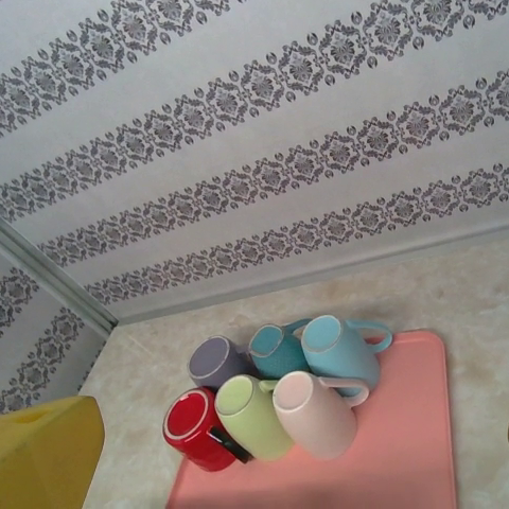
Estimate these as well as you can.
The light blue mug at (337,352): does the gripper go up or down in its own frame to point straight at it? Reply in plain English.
It's down in the gripper's frame.

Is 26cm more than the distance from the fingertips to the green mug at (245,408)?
no

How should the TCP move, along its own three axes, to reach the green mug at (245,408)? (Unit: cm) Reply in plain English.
The fingertips will meet the green mug at (245,408) after a gripper-frame move of 6.8cm to the left, 30.4cm down and 30.0cm forward.

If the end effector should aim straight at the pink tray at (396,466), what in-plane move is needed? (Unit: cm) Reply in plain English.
Go 10.6cm to the right and 34.6cm down.

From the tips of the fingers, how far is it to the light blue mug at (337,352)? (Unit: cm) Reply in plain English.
Close to 42.0cm.

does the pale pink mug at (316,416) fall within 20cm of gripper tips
no

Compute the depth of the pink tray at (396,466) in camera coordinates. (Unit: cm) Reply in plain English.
Roughly 47.3cm.

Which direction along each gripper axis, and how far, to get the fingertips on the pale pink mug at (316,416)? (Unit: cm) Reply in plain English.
Move 1.5cm to the right, 29.3cm down and 27.8cm forward.

